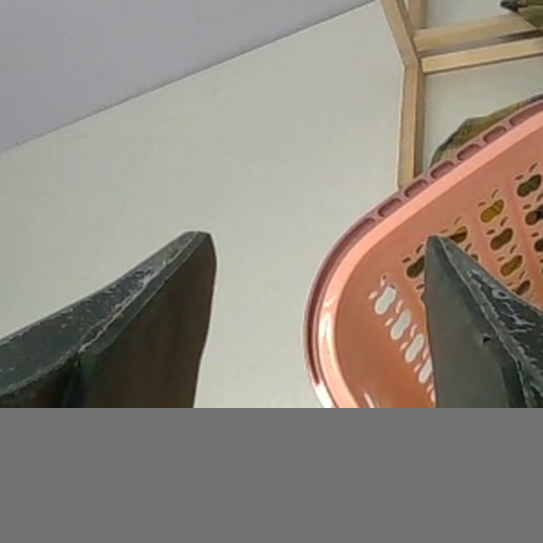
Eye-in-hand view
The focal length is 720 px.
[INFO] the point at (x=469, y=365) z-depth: 10.4cm
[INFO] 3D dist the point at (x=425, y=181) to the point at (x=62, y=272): 40.6cm
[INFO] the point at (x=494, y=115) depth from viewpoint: 53.0cm
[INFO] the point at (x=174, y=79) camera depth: 73.2cm
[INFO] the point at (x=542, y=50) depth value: 55.2cm
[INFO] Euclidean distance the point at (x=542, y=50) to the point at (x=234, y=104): 28.1cm
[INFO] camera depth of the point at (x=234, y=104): 67.2cm
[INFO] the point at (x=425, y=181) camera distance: 31.9cm
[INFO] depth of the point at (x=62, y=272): 63.4cm
